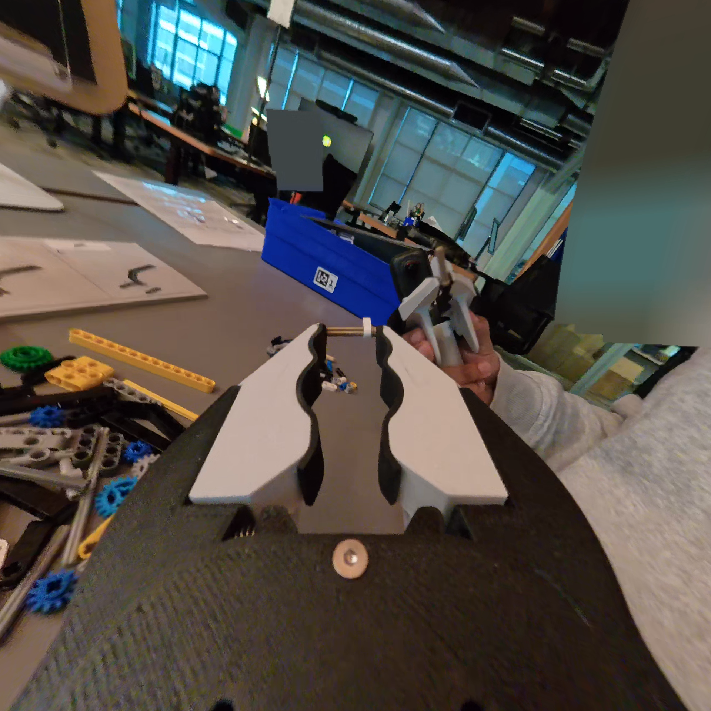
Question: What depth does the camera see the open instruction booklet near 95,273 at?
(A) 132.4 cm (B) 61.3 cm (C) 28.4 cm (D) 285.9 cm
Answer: (C)

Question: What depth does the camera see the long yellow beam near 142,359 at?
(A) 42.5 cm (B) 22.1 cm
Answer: (B)

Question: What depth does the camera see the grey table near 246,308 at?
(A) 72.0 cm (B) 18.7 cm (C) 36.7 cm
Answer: (C)

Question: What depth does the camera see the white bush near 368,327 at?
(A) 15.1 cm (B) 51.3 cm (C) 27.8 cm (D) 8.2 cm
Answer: (A)

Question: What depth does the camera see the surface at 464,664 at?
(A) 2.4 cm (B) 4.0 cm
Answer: (B)

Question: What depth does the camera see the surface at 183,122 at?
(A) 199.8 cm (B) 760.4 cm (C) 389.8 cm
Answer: (A)

